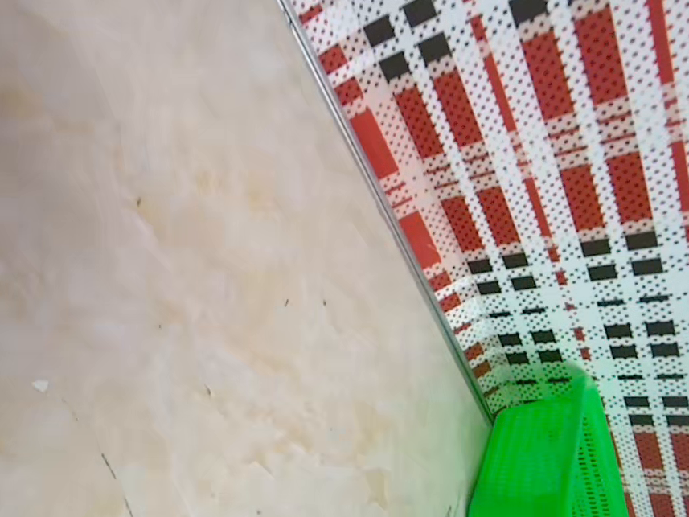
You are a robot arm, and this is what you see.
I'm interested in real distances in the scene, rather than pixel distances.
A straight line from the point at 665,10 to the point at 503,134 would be 12.5 cm long.
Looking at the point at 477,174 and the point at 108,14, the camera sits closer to the point at 108,14.
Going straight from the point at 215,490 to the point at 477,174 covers 39.4 cm.
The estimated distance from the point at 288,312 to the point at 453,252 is 30.8 cm.
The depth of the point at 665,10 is 45.3 cm.
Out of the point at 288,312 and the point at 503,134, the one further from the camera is the point at 503,134.
